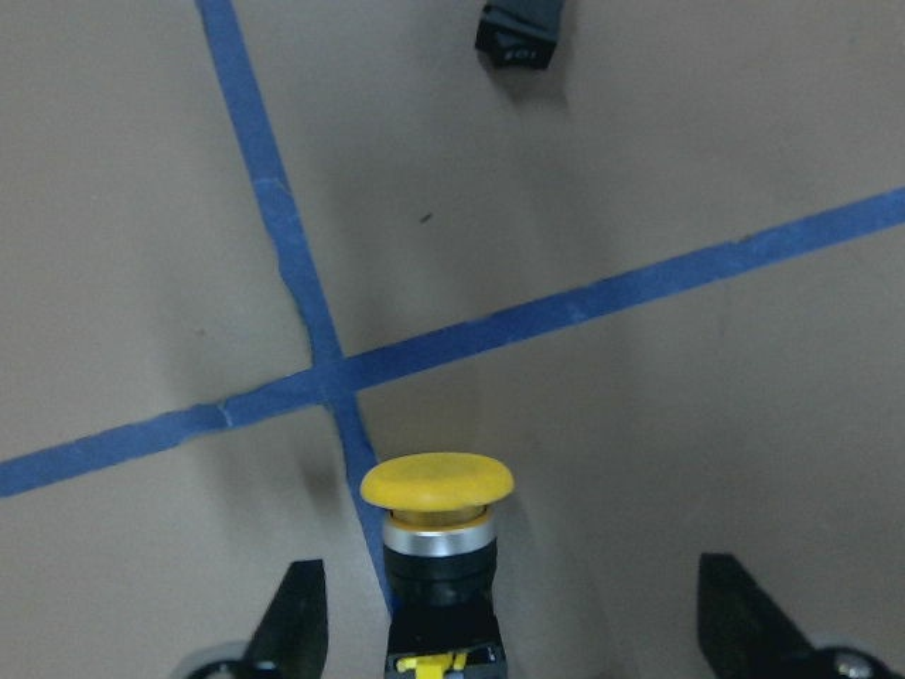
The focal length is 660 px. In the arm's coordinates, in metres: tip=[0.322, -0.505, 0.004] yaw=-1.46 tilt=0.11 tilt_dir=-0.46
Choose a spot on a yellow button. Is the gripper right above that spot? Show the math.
Yellow button: pixel (429, 481)
Going straight down, the gripper lands at: (504, 568)
Offset right in the picture ≈ -0.019 m
Offset up in the picture ≈ 0.023 m
Picture right, in the arm's axes = (cos(yaw), sin(yaw)) = (cos(-1.46), sin(-1.46)) = (0.111, -0.994)
Picture up, in the arm's axes = (-sin(yaw), cos(yaw)) = (0.994, 0.111)
Move = offset right * picture right + offset up * picture up = -0.019 * (0.111, -0.994) + 0.023 * (0.994, 0.111) = (0.021, 0.021) m
Target = tip + move = (0.322, -0.505) + (0.021, 0.021) = (0.343, -0.484) m
Length of the move = sqrt(0.021^2 + 0.021^2) = 0.030 m
Lined up (within 0.02 m)? 0.030 >= 0.02, so no
